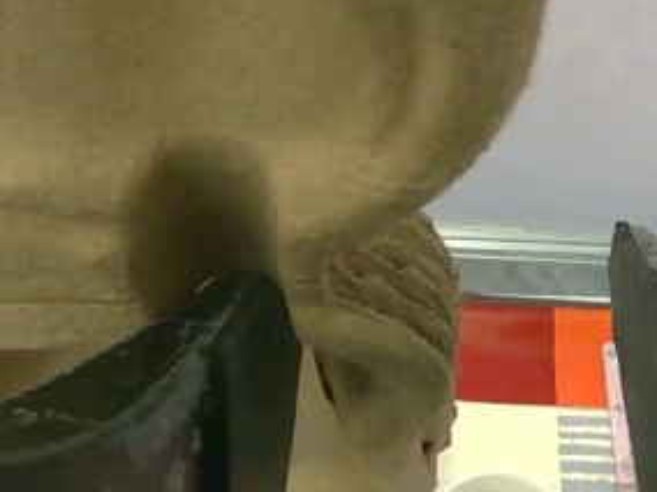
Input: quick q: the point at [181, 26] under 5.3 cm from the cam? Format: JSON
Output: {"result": false}
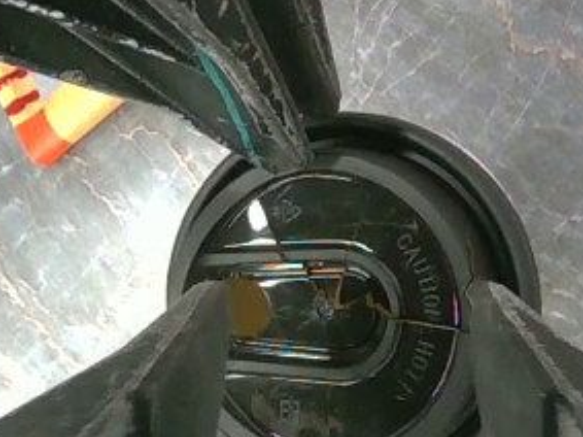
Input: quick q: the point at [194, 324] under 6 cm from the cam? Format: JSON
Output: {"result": false}
